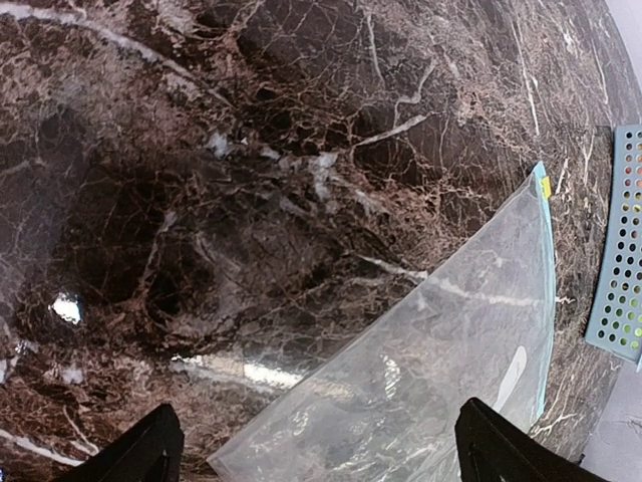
Would point 374,466 be more than 0.12 m from the camera in this shot? Answer in JSON.
Answer:
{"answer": true}
Would point 530,353 be more than 0.1 m from the camera in this shot? Answer in JSON.
Answer:
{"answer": true}
Would point 184,160 be more than 0.06 m from the camera in this shot? Answer in JSON.
Answer:
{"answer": true}
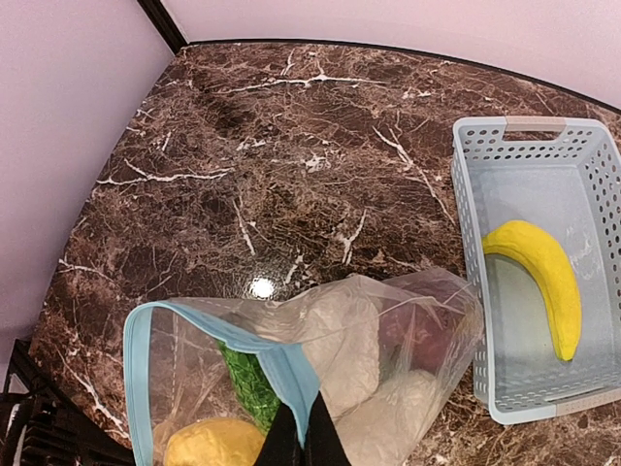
Would point 510,313 be more than 0.2 m from the camera in this shot? Answer in JSON.
Answer:
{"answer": true}
Would point 251,26 be more than 0.25 m from the camera in this shot? Answer in JSON.
Answer:
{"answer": true}
Would point 105,337 be more than 0.24 m from the camera in this shot? Answer in JSON.
Answer:
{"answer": true}
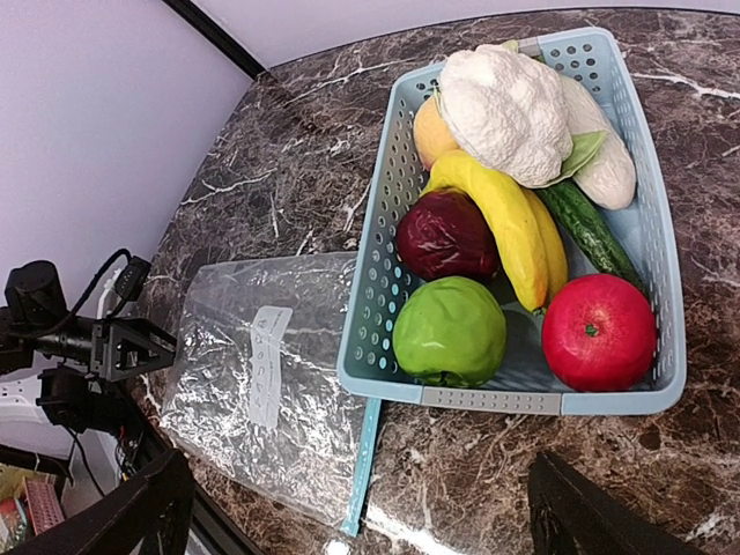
Would point 532,222 be more than 0.1 m from the camera in this shot? Answer in JSON.
Answer:
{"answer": true}
Would point 520,488 be more than 0.11 m from the camera in this shot? Answer in JSON.
Answer:
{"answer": true}
Would point 439,22 be more than 0.29 m from the camera in this shot? Answer in JSON.
Answer:
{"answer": true}
